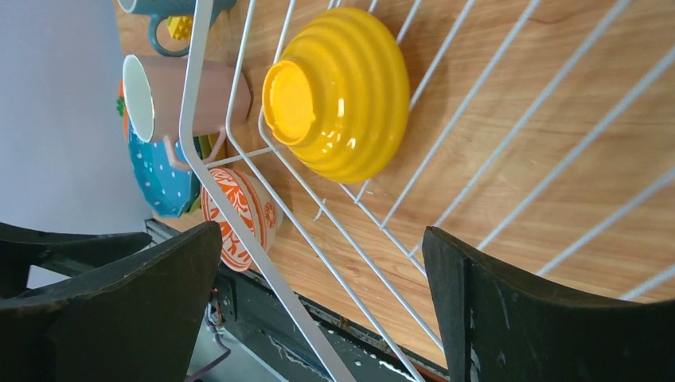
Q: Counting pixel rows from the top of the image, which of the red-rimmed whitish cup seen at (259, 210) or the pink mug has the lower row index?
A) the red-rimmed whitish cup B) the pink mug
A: B
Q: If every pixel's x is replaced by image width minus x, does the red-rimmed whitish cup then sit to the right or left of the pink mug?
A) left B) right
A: A
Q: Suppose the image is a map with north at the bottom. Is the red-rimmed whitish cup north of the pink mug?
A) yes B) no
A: A
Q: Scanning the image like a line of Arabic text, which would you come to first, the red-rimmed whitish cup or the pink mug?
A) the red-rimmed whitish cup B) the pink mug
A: A
